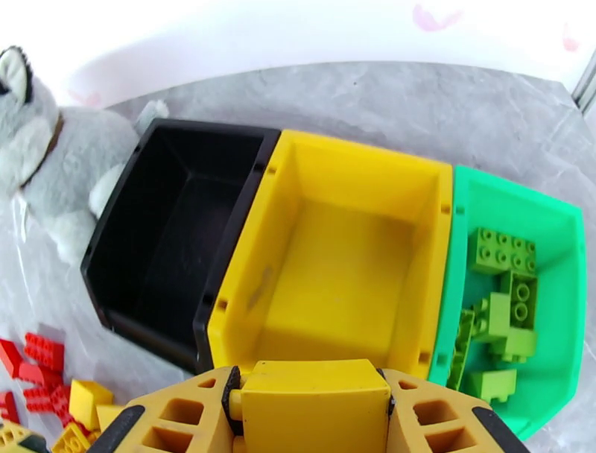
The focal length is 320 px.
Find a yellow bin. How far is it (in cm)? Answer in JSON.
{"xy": [334, 276], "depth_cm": 24.5}
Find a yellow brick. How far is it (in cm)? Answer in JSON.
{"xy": [88, 393], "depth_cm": 19.2}
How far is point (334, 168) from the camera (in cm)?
22.0
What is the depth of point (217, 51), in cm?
32.2
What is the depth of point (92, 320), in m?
0.25
